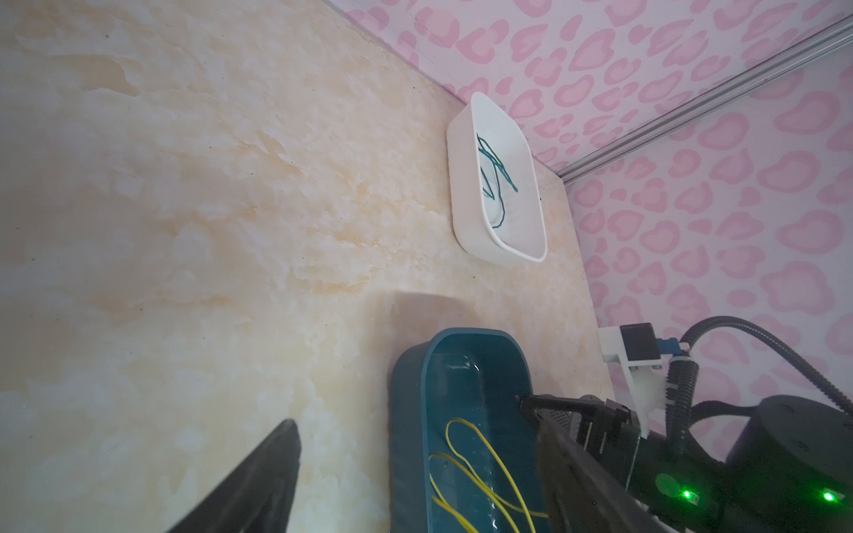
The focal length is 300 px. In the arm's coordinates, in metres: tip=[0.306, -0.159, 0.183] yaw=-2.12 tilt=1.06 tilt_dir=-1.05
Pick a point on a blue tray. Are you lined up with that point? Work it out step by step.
Blue tray: at (463, 376)
Where the gripper would land if lowered straight down: (253, 420)
Offset right in the picture ≈ 0.220 m
Offset up in the picture ≈ 0.036 m
Picture right, in the arm's axes = (cos(yaw), sin(yaw)) = (cos(-2.12), sin(-2.12)) = (-0.522, -0.853)
Picture up, in the arm's axes = (-sin(yaw), cos(yaw)) = (0.853, -0.522)
Move = offset right · picture right + offset up · picture up = 0.220 · (-0.522, -0.853) + 0.036 · (0.853, -0.522) = (-0.084, -0.206) m
New position = tip + move = (0.306, -0.159) + (-0.084, -0.206) = (0.222, -0.365) m
Distance to move = √((-0.084)² + (-0.206)²) = 0.222 m
Lined up (within 0.02 m)? 0.222 ≥ 0.02, so no
